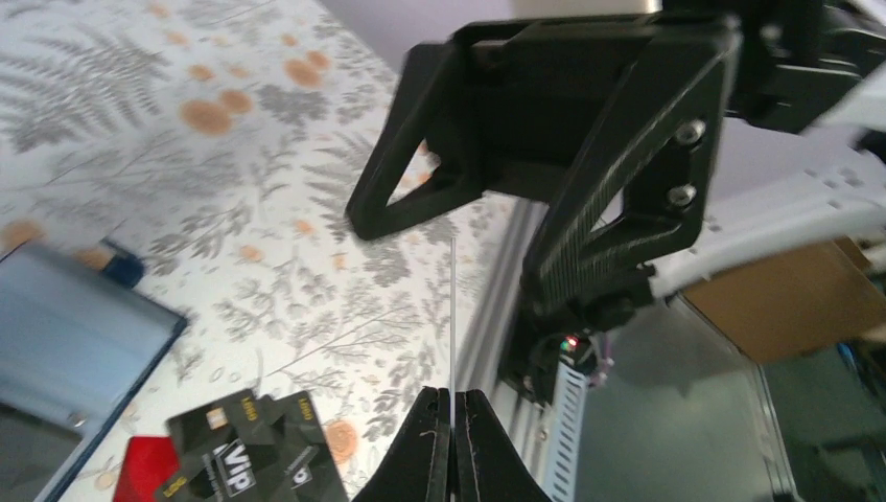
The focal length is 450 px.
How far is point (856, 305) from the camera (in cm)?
70.7
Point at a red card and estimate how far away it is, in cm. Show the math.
Pixel: (152, 460)
Endpoints: (122, 464), (168, 477)
Apparent size = sqrt((168 - 122)^2 + (477 - 464)^2) = 48 px
Actual size ≈ 2.5 cm
Depth = focal length * actual size / apparent size = 450 * 2.5 / 48 = 23.4 cm
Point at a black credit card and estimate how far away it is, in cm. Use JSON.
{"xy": [223, 434], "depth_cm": 28.6}
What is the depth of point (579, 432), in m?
0.48
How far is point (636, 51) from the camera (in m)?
0.13
